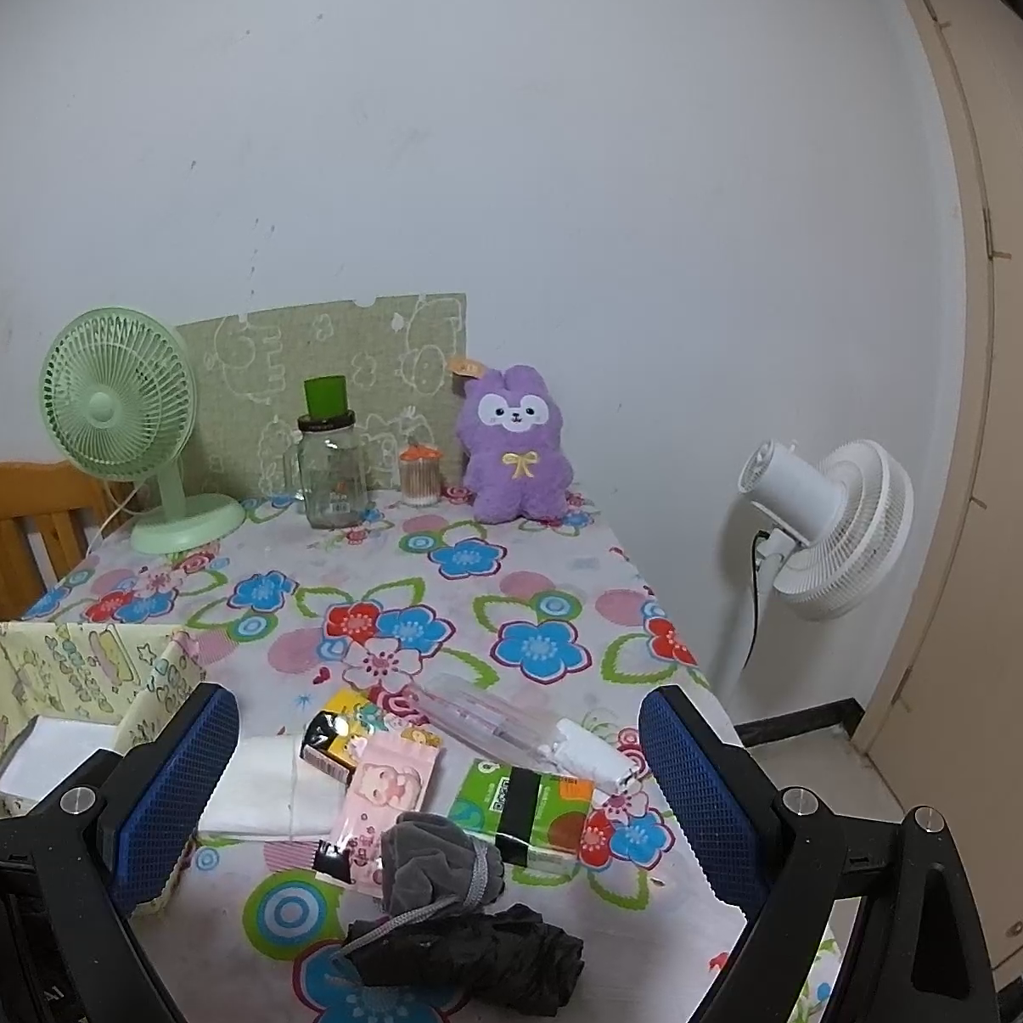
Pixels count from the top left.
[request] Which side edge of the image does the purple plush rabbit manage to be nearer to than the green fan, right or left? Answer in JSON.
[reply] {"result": "right"}
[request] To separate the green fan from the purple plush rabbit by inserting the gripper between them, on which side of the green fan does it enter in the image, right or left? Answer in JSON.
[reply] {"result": "right"}
